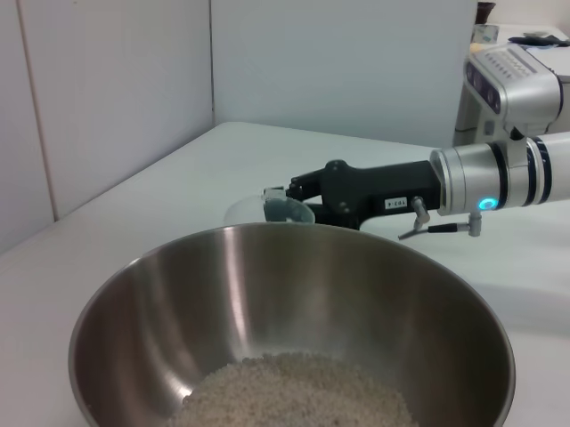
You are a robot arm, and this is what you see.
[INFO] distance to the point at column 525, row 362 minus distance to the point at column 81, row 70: -17.4 centimeters
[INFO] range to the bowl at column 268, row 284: 39.1 centimeters
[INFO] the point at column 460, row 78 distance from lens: 81.0 centimeters
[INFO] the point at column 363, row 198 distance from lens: 44.3 centimeters
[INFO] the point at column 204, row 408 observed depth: 34.1 centimeters
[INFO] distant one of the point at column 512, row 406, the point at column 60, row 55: The point at column 60, row 55
